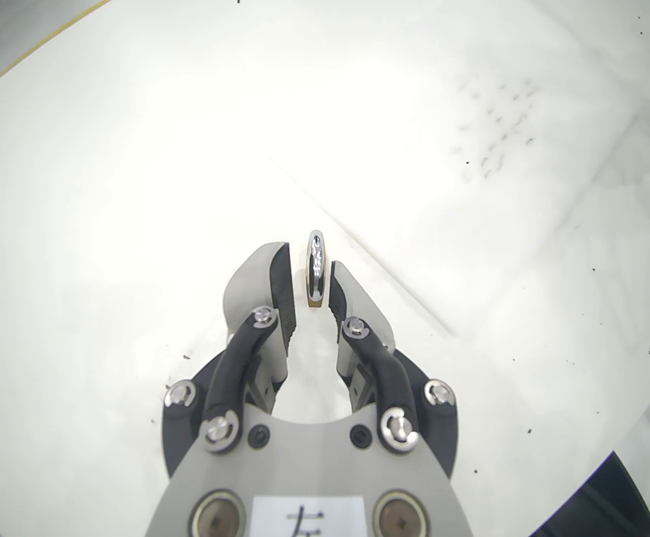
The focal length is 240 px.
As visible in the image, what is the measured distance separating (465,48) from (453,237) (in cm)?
17.0

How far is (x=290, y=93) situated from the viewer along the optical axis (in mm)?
187

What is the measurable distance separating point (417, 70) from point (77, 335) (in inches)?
13.14

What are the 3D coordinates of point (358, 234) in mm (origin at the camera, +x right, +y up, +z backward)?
(31, 25, -176)

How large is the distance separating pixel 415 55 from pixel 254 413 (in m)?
0.270

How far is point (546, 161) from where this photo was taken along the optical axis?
0.605 ft

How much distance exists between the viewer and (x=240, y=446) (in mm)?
58

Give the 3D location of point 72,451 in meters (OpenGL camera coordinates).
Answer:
(-0.178, -0.134, -0.158)

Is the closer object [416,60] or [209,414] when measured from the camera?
[209,414]

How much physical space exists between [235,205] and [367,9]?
208 mm

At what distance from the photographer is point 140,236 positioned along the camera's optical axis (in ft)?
0.573

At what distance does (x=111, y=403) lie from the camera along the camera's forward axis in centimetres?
16.2

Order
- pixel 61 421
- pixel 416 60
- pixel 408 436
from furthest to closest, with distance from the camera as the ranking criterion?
pixel 416 60, pixel 61 421, pixel 408 436

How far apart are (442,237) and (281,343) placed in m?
0.145

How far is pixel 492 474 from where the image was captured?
6.35 inches

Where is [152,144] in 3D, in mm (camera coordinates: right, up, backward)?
(-127, 97, -182)

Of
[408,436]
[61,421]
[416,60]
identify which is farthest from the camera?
[416,60]

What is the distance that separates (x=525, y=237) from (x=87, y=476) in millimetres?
371

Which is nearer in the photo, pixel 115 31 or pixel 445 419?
pixel 445 419

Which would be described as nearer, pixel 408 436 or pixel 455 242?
pixel 408 436

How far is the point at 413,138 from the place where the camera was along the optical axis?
0.184m

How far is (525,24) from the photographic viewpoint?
19.8cm

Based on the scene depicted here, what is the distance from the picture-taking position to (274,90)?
0.614 feet
